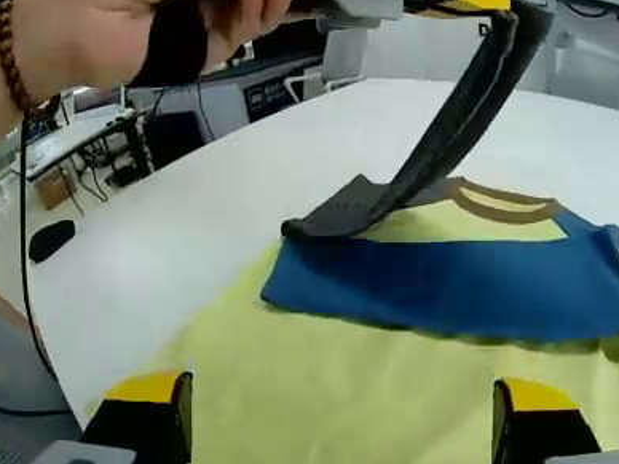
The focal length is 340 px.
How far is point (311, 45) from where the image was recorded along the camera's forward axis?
288.3cm

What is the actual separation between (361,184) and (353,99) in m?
0.55

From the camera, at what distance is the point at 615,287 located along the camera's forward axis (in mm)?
188

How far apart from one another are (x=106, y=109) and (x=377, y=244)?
66.3 centimetres

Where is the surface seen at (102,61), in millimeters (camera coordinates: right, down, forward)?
(-78, -62, 96)

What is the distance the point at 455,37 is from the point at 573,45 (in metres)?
1.03

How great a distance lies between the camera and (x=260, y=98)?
88.09 inches

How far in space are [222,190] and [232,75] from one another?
82.47 inches

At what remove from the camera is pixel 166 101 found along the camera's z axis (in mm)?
2518

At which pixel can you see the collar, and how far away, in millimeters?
(508, 203), 329 millimeters

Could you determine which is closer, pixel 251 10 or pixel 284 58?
pixel 251 10

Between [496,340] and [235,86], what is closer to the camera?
[496,340]

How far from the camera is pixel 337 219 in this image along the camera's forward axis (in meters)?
0.34

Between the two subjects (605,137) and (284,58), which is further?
(284,58)

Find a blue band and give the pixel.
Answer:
(458, 283)

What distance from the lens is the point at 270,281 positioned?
284 mm

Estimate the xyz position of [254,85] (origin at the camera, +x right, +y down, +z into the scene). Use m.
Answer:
(-0.397, -1.017, 2.176)

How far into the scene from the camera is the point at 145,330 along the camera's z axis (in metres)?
0.27

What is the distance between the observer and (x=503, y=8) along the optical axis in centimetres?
12.1
